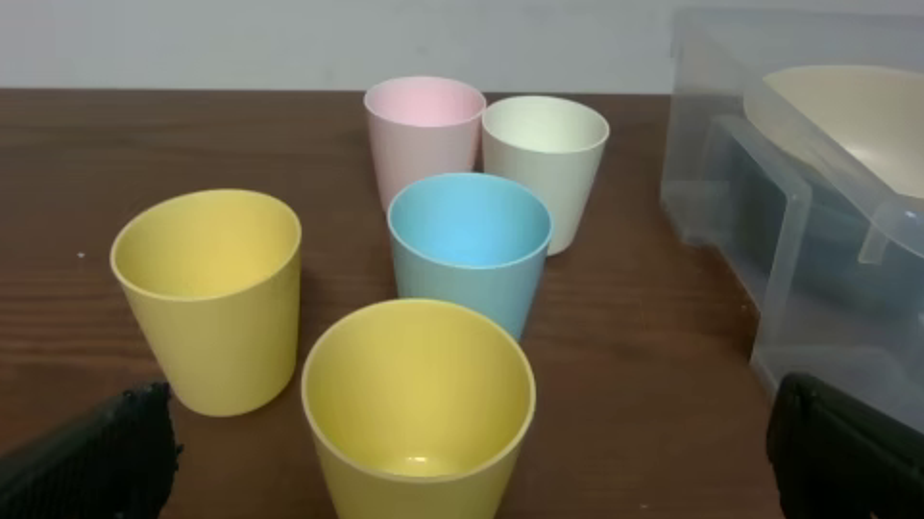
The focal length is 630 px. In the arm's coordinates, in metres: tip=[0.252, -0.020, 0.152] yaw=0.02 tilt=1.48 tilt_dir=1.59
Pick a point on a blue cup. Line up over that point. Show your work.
Blue cup: at (469, 223)
Where the gripper would land: below the image
Gap right in the image ≈ 0.012 m
Gap up in the image ≈ 0.203 m
Image right, in the arm's axes = (cos(yaw), sin(yaw)) = (cos(0.02), sin(0.02)) = (1.000, 0.020)
Image up, in the arm's axes = (-sin(yaw), cos(yaw)) = (-0.020, 1.000)
Move = gap right × image right + gap up × image up = 0.012 × (1.000, 0.020) + 0.203 × (-0.020, 1.000) = (0.008, 0.203) m
New position = tip + move = (0.252, -0.020) + (0.008, 0.203) = (0.260, 0.183) m
Distance to move = √(0.008² + 0.203²) = 0.203 m
Lined up already (within 0.02 m)? 0.203 ≥ 0.02, so no
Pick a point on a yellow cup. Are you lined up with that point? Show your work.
Yellow cup: at (206, 256)
Where the gripper would land: below the image
Gap right in the image ≈ -0.113 m
Gap up in the image ≈ 0.170 m
Image right, in the arm's axes = (cos(yaw), sin(yaw)) = (cos(0.02), sin(0.02)) = (1.000, 0.020)
Image up, in the arm's axes = (-sin(yaw), cos(yaw)) = (-0.020, 1.000)
Move = gap right × image right + gap up × image up = -0.113 × (1.000, 0.020) + 0.170 × (-0.020, 1.000) = (-0.116, 0.168) m
New position = tip + move = (0.252, -0.020) + (-0.116, 0.168) = (0.136, 0.148) m
Distance to move = √((-0.116)² + 0.168²) = 0.204 m
Lined up (within 0.02 m)? 0.204 ≥ 0.02, so no
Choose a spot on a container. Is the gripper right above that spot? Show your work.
Container: at (913, 306)
Where the gripper would land: below the image
Gap right in the image ≈ 0.181 m
Gap up in the image ≈ 0.119 m
Image right, in the arm's axes = (cos(yaw), sin(yaw)) = (cos(0.02), sin(0.02)) = (1.000, 0.020)
Image up, in the arm's axes = (-sin(yaw), cos(yaw)) = (-0.020, 1.000)
Move = gap right × image right + gap up × image up = 0.181 × (1.000, 0.020) + 0.119 × (-0.020, 1.000) = (0.179, 0.123) m
New position = tip + move = (0.252, -0.020) + (0.179, 0.123) = (0.431, 0.103) m
Distance to move = √(0.179² + 0.123²) = 0.217 m
Lined up (within 0.02 m)? 0.217 ≥ 0.02, so no
